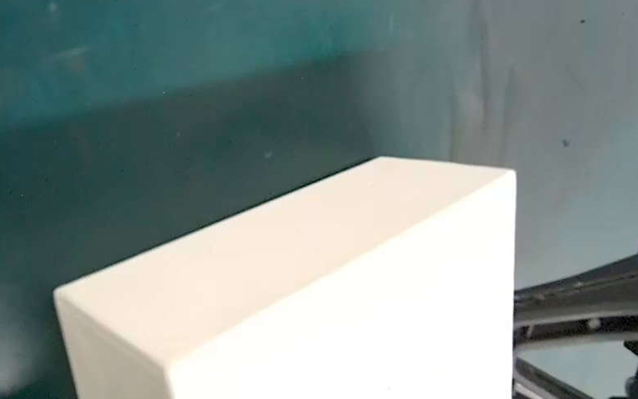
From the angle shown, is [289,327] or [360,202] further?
[360,202]

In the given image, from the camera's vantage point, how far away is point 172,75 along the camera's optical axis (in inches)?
3.84

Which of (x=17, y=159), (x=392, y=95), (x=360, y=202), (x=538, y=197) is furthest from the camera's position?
(x=538, y=197)

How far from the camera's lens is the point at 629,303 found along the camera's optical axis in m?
0.147

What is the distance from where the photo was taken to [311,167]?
0.421 feet

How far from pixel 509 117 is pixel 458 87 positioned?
36 mm

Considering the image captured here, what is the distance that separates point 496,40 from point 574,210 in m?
0.105

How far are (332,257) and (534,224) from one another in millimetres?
159

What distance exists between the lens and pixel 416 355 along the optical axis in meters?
0.103

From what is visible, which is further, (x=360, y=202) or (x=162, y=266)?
(x=360, y=202)

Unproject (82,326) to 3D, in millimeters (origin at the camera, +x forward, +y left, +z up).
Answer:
(80, 37, -18)

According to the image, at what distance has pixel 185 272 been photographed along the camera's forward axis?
8.9 cm

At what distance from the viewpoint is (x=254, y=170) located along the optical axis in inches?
4.51

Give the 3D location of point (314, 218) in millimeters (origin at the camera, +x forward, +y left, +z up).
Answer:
(107, 2, -4)

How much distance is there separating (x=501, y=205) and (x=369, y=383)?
0.047 m

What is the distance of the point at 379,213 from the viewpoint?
0.106 metres

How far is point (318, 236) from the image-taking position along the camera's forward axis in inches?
3.88

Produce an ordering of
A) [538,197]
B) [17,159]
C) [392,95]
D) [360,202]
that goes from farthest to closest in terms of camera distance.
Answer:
[538,197]
[392,95]
[360,202]
[17,159]

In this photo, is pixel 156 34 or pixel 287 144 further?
pixel 287 144

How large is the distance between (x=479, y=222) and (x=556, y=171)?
140mm

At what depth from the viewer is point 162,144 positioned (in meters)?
0.098

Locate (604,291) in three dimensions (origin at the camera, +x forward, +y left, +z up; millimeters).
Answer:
(153, -71, -22)
